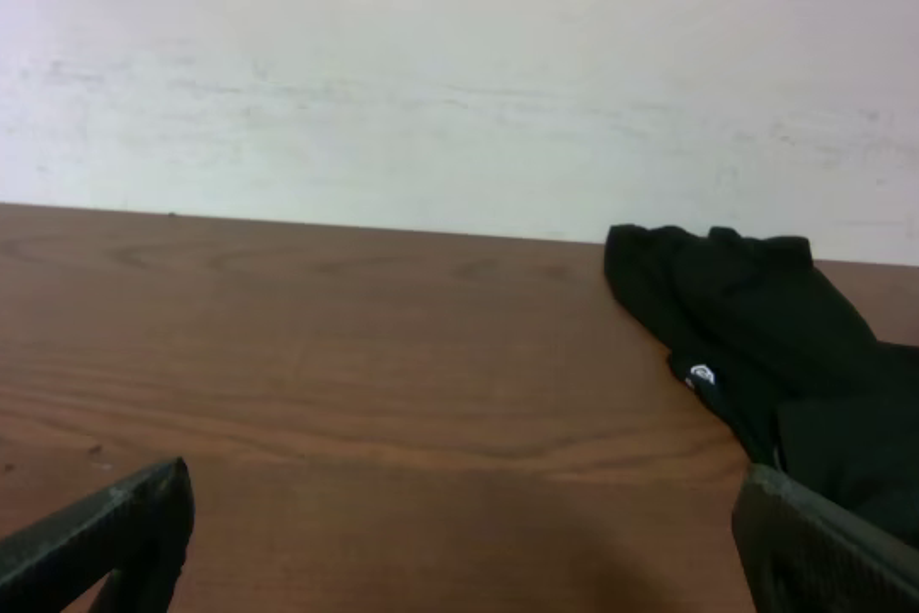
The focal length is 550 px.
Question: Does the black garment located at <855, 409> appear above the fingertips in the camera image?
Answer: yes

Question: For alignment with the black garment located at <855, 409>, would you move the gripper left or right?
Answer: right

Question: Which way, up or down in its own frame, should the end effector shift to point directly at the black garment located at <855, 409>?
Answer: down

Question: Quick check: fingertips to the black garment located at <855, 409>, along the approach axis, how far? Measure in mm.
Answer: 217

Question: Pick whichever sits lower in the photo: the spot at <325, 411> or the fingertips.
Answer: the fingertips

